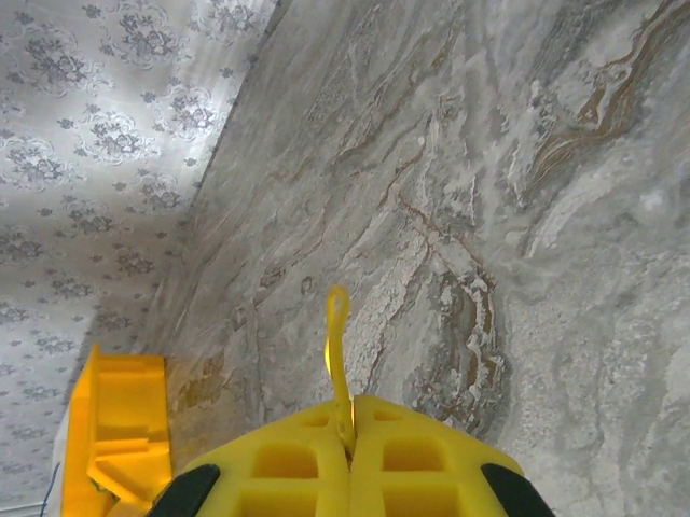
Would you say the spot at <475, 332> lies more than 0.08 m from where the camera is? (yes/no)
yes

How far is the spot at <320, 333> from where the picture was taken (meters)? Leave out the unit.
0.267

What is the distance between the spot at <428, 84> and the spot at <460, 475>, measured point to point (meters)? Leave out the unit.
0.211

